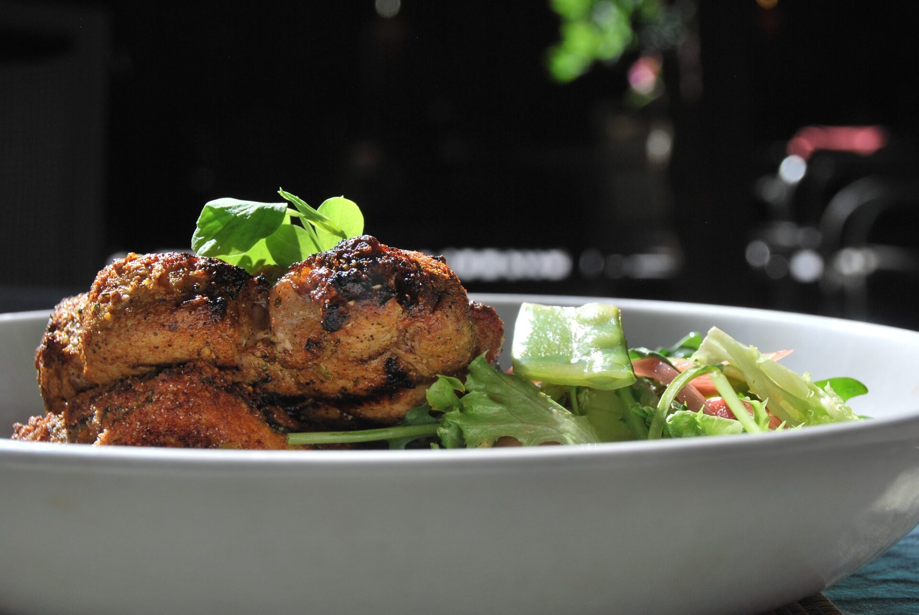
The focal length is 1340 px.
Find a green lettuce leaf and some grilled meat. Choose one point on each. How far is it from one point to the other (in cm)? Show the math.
Green lettuce leaf: at (775, 383), depth ≈ 35.5 cm
Grilled meat: at (252, 349), depth ≈ 31.3 cm
Gap in the image plane ≈ 13.2 cm
Depth gap = 35.5 - 31.3 = 4.2 cm
Straight-line distance = sqrt(gap in the image plane^2 + depth gap^2) = sqrt(13.2^2 + 4.2^2) = 13.9 cm
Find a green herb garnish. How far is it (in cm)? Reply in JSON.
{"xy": [272, 230], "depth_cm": 33.3}
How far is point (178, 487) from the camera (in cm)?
22.7
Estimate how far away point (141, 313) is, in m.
0.306
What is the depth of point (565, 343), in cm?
34.0
